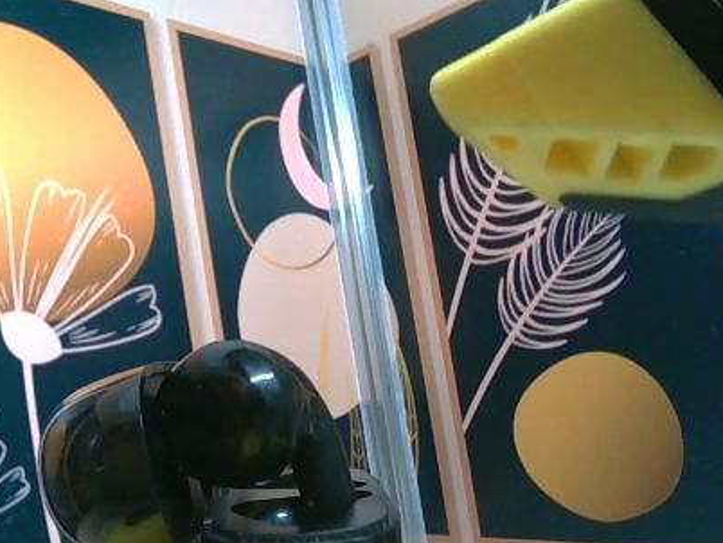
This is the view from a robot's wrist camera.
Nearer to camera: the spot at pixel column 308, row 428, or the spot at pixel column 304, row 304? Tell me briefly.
The spot at pixel column 308, row 428 is in front.
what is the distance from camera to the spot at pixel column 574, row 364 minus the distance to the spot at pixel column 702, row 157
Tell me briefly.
About 61.9 cm further away.
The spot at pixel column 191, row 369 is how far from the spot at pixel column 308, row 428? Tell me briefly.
Approximately 1.5 cm.
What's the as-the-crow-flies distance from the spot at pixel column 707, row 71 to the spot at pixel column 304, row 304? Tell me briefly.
Roughly 70.7 cm in a straight line.
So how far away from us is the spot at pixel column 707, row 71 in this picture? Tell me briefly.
Somewhere near 16.2 cm.
